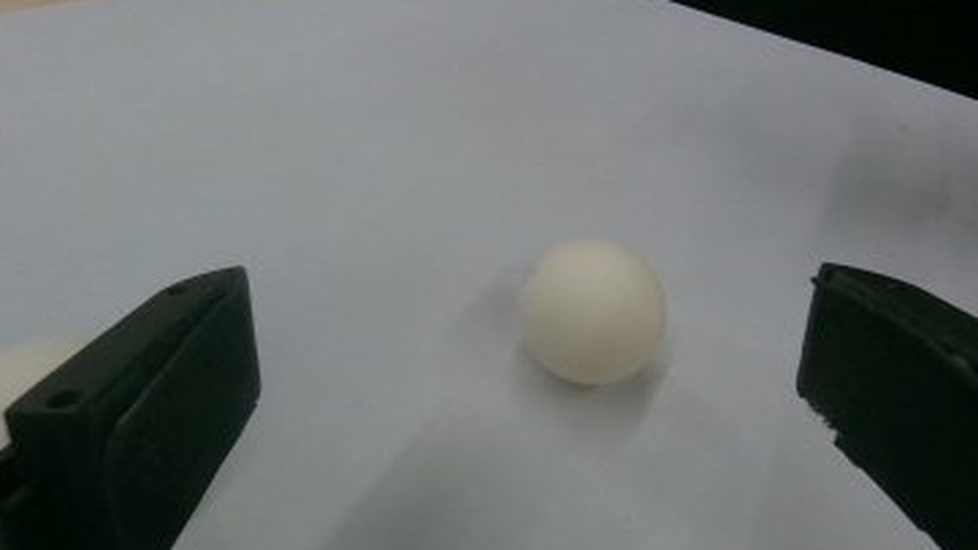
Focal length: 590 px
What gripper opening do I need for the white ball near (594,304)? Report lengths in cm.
3.8

